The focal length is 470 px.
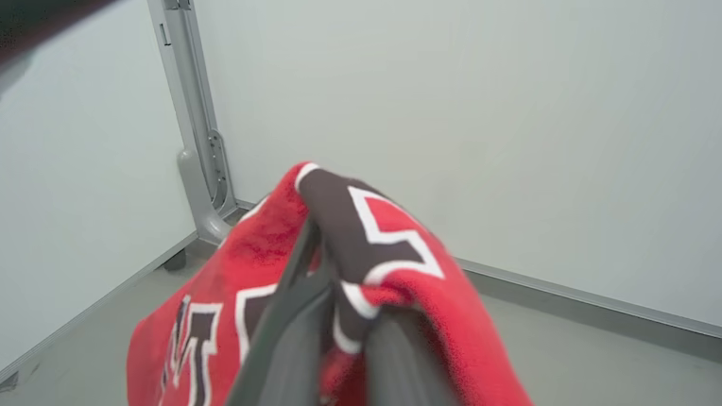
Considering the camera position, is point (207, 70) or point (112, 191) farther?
point (207, 70)

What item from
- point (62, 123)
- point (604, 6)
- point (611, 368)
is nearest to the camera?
point (604, 6)

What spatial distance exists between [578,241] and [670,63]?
0.848 ft

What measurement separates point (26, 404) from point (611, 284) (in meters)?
0.861

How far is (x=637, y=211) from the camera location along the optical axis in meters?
0.613

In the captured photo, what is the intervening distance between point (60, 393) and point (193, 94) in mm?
527

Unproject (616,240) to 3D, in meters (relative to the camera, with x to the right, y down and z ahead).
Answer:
(0.342, 0.050, 0.644)

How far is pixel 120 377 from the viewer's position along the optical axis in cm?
69.0

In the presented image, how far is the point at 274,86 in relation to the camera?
77.6 cm

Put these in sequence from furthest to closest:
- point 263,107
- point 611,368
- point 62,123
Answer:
1. point 263,107
2. point 611,368
3. point 62,123

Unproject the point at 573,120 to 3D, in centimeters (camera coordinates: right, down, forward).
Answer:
(26.6, -10.4, 59.4)

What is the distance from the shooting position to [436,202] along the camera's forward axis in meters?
0.745

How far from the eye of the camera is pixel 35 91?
55.1 centimetres

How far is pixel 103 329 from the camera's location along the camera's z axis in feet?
2.527

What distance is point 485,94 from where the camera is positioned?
0.627m

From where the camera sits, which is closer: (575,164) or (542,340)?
(575,164)

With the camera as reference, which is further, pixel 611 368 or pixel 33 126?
pixel 611 368

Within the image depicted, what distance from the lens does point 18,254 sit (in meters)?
0.584

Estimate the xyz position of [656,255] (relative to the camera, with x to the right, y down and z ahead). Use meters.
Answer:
(0.385, 0.068, 0.630)

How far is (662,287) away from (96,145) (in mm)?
812

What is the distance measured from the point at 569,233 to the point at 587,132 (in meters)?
0.151

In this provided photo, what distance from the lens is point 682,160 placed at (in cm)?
56.1
